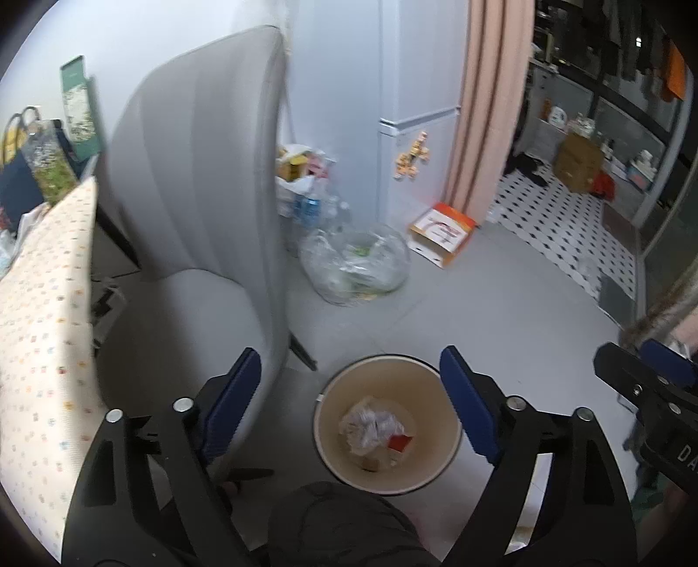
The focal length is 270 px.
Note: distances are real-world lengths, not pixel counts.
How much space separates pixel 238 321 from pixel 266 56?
0.427 m

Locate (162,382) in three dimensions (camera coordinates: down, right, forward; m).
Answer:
(0.191, -0.345, 0.382)

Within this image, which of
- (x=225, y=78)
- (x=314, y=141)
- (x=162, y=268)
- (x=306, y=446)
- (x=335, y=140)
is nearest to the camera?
(x=225, y=78)

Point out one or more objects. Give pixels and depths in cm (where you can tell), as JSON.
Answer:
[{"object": "round cream trash bin", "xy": [323, 425]}, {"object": "grey chair", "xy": [196, 196], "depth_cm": 41.3}, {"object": "orange paper bag", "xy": [443, 231], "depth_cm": 107.1}, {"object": "patterned tablecloth", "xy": [39, 326]}, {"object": "red scrap", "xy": [399, 442], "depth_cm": 52.6}]

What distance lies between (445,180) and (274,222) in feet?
3.426

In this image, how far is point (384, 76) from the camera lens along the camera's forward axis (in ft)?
1.861

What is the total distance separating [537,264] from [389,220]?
806 mm

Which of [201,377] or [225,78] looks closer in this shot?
[225,78]

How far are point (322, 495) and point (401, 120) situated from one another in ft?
2.814

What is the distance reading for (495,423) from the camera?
0.214 ft

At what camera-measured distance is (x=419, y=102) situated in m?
0.673

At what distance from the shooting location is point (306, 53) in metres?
0.657

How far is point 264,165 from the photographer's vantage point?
0.244m

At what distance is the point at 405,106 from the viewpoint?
25.25 inches

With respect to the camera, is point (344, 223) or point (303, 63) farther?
point (344, 223)

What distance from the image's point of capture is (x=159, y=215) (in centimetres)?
44.9

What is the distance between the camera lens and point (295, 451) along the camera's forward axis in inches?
26.67

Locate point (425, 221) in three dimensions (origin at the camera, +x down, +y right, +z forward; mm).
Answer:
(-247, 329, 1106)
